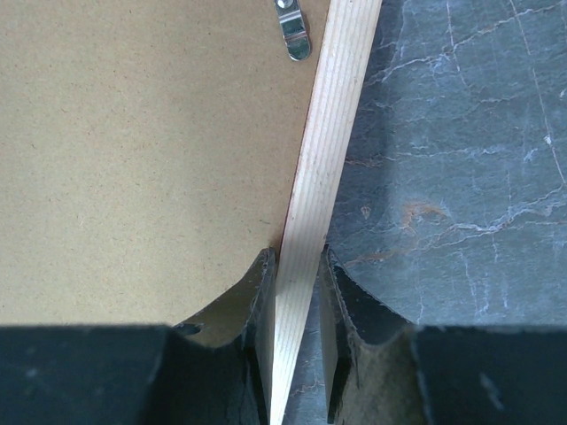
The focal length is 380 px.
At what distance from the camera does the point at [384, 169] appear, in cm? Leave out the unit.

14.8

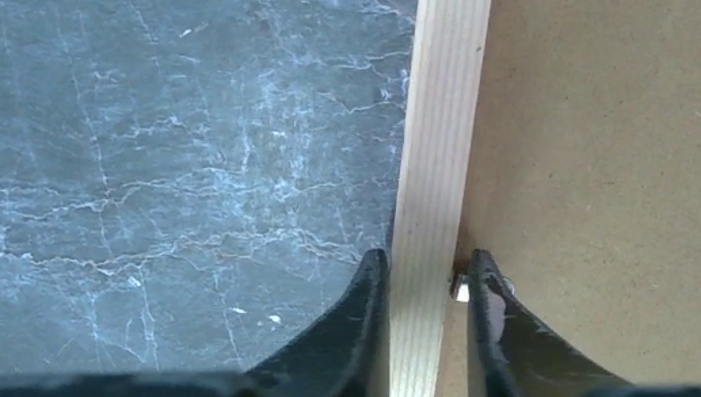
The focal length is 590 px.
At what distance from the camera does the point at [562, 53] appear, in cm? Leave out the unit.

13.8

